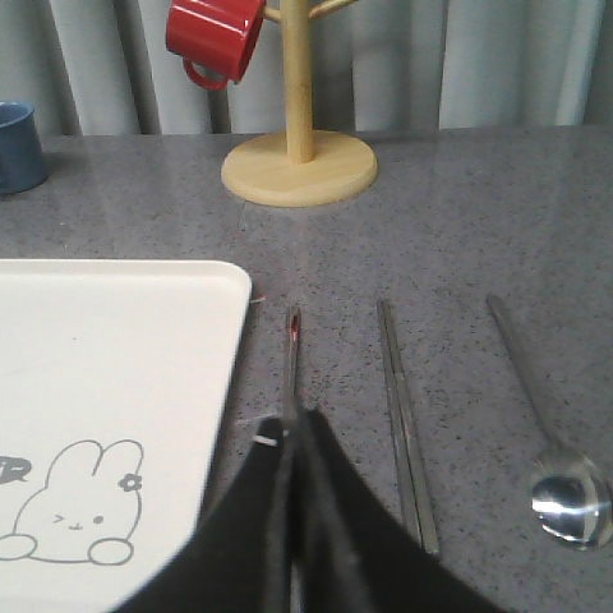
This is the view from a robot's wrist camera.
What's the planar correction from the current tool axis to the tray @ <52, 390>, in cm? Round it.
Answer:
Left: 14 cm / down: 11 cm.
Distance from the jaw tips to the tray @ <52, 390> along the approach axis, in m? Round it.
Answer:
0.23 m.
